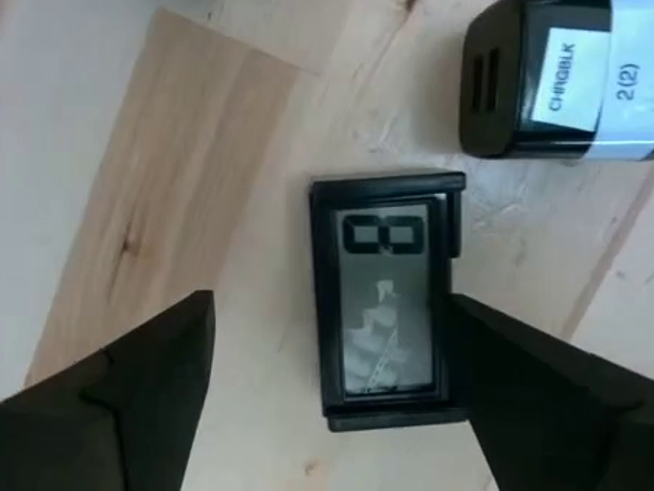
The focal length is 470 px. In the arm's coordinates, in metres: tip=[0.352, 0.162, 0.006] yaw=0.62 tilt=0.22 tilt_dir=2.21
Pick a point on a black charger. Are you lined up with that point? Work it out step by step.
Black charger: pixel (600, 73)
Going straight down, the gripper lands at: (329, 303)
Gap right in the image ≈ 0.046 m
Gap up in the image ≈ 0.051 m
Image right, in the arm's axes = (cos(yaw), sin(yaw)) = (cos(0.62), sin(0.62)) = (0.814, 0.581)
Image up, in the arm's axes = (-sin(yaw), cos(yaw)) = (-0.581, 0.814)
Move = gap right × image right + gap up × image up = 0.046 × (0.814, 0.581) + 0.051 × (-0.581, 0.814) = (0.008, 0.068) m
Target = tip + move = (0.352, 0.162) + (0.008, 0.068) = (0.360, 0.230) m
Distance to move = √(0.008² + 0.068²) = 0.068 m
Lined up (within 0.02 m)? 0.068 ≥ 0.02, so no
